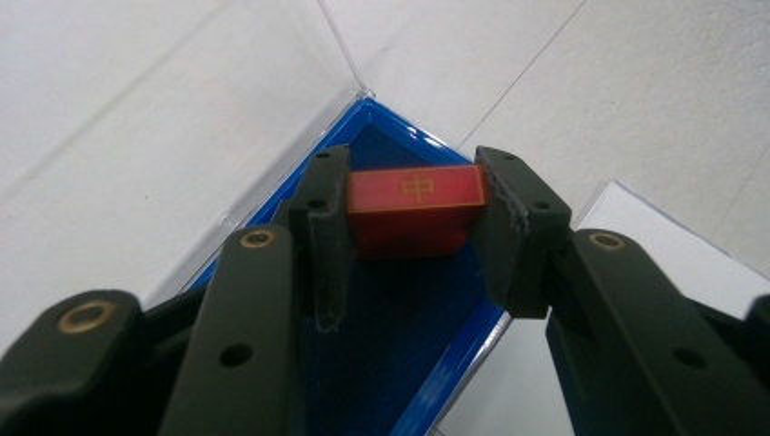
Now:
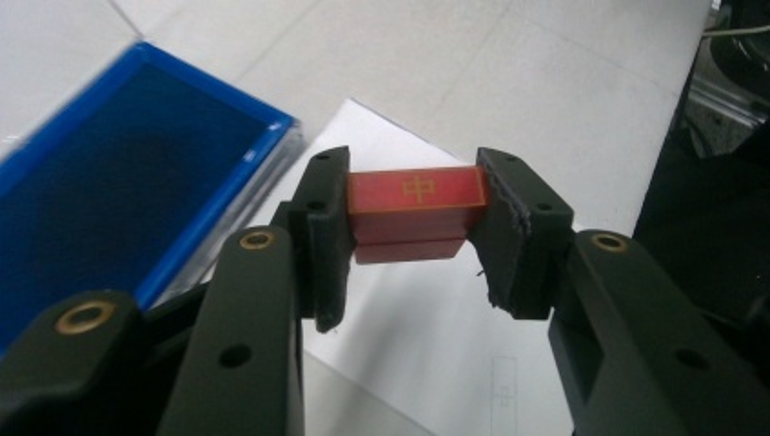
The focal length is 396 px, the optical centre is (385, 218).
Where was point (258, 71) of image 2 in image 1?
[488, 132]
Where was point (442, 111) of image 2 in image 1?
[740, 206]
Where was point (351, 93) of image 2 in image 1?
[610, 171]
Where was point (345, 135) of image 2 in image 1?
hidden
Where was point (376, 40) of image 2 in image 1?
[638, 95]
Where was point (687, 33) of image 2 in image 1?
out of view
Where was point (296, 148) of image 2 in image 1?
hidden
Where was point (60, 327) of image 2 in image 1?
on the gripper
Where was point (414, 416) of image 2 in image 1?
out of view
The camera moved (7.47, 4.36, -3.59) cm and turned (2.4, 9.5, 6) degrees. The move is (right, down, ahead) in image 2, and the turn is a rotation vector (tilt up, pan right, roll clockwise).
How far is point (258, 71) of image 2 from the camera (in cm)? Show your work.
Same point in image 1: (488, 132)
Lens distortion: small
Corrected for the turn = (488, 132) rotated by (-2.4, -9.5, -6) degrees = (411, 145)
Shift in x = 411 − 258 = 153 px
Pixels from centre = 411 − 385 = 26 px
Depth = (focal length × move right − pixels from centre × move ahead) / shift = (396 × 7.47 − 26 × (-3.59)) / 153 = (2958.12 − (-93.34)) / 153 = 3051.46 / 153 = 19.9 cm
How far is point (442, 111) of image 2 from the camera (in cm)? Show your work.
Same point in image 1: (740, 206)
Lens distortion: small
Corrected for the turn = (740, 206) rotated by (-2.4, -9.5, -6) degrees = (634, 194)
Shift in x = 634 − 442 = 192 px
Pixels from centre = 634 − 385 = 249 px
Depth = (focal length × move right − pixels from centre × move ahead) / shift = (396 × 7.47 − 249 × (-3.59)) / 192 = (2958.12 − (-893.91)) / 192 = 3852.03 / 192 = 20.1 cm
